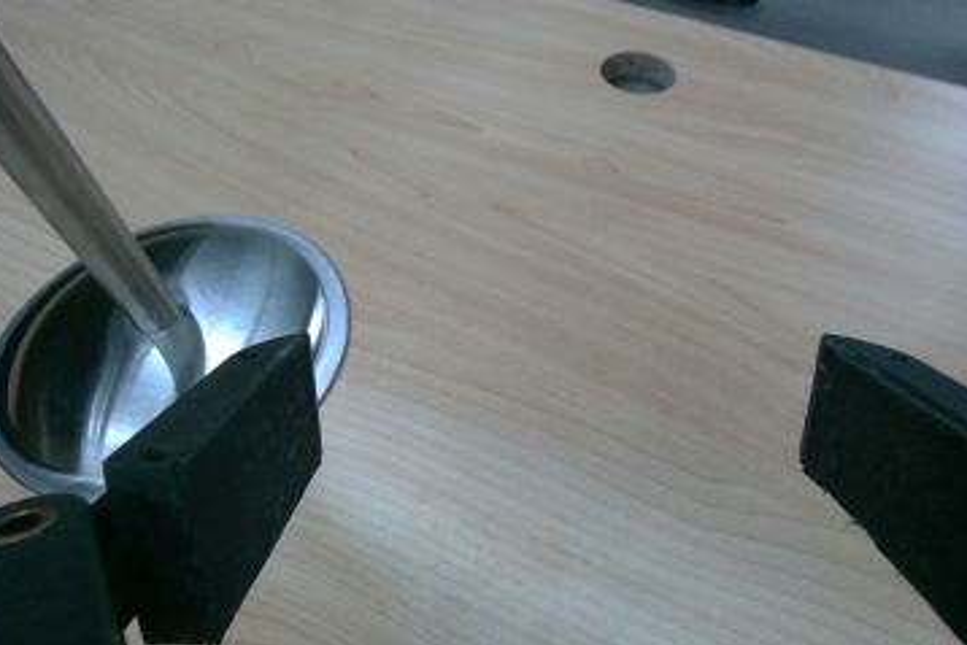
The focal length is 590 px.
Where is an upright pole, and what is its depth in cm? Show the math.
Position in the image: (47, 176)
Endpoints: (38, 212), (91, 175)
Apparent size = sqrt((91 - 38)**2 + (212 - 175)**2) = 65 px
True size ~ 1.9 cm
Distance from the camera = focal length * true size / apparent size = 590 * 1.9 / 65 = 17.2 cm
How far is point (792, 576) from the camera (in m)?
0.202
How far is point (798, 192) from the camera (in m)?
0.318
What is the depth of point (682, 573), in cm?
20.2
